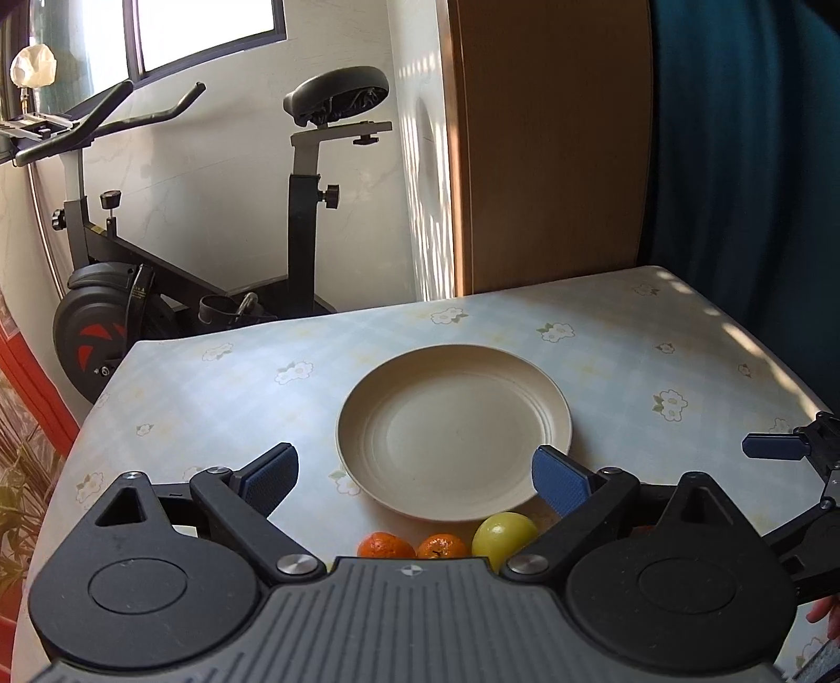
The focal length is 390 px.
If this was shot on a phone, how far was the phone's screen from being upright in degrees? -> 35°
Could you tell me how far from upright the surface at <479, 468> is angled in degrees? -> 89°
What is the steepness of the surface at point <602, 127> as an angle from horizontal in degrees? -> 89°
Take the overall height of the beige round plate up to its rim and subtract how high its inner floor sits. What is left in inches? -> 0.9 inches
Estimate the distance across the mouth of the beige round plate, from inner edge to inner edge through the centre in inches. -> 7.0 inches
